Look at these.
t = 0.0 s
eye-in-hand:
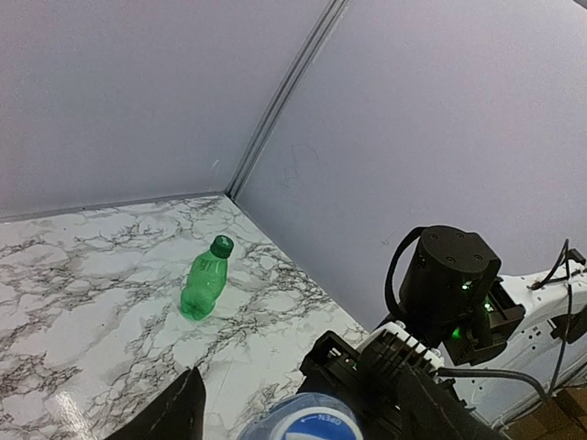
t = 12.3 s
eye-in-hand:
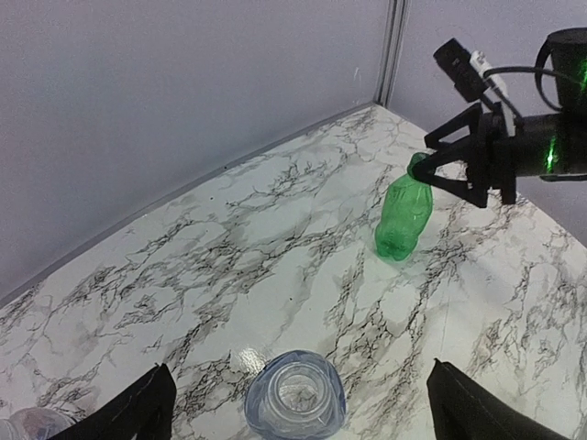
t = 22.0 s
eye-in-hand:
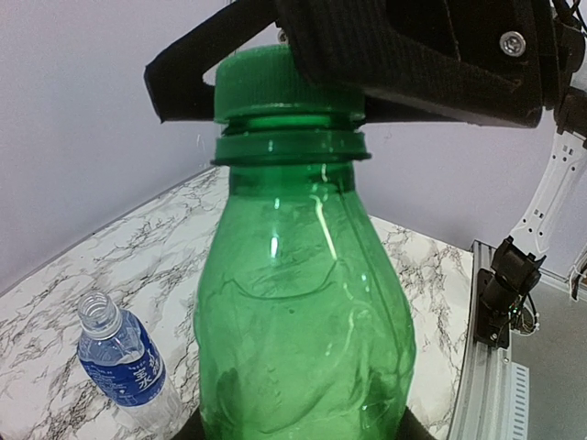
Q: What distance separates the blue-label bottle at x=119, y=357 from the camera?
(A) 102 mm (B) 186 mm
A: (B) 186 mm
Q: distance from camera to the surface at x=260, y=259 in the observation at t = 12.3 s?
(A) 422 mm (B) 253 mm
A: (A) 422 mm
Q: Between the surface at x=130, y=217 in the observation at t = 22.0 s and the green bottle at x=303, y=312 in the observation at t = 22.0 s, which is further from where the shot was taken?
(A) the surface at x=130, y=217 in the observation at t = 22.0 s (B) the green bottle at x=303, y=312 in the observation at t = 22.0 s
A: (A) the surface at x=130, y=217 in the observation at t = 22.0 s
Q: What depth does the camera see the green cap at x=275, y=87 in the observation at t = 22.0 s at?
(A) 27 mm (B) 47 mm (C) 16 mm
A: (B) 47 mm
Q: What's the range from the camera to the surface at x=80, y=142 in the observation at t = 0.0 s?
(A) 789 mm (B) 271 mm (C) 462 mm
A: (C) 462 mm
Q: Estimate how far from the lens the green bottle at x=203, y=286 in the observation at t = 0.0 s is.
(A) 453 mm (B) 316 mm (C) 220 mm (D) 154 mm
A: (A) 453 mm
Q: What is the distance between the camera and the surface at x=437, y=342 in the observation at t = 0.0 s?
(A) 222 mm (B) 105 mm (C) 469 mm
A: (A) 222 mm
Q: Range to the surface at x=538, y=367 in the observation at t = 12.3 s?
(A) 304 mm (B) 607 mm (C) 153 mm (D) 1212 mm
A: (A) 304 mm
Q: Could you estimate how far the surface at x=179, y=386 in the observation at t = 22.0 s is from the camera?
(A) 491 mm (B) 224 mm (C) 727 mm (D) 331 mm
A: (D) 331 mm
